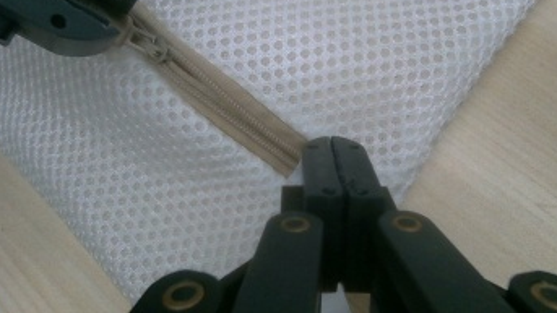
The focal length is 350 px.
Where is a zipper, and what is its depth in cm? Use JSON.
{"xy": [223, 107], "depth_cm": 10.9}
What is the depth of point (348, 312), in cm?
8.9
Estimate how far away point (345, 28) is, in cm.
12.1
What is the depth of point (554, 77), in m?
0.11
